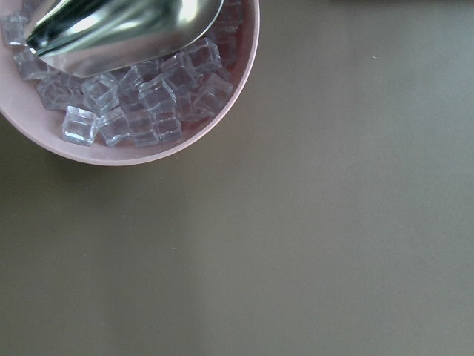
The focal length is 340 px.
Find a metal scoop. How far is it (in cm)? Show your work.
Pixel: (83, 37)
Opposite edges: (27, 38), (196, 38)
Apparent span = 196 − 27 = 169 px
Actual span ≈ 12.3 cm
Depth = focal length × actual span ÷ apparent span = 340 × 12.3 ÷ 169 = 24.7 cm
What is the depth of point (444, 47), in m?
0.331
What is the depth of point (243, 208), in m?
0.335
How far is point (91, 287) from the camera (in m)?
0.336
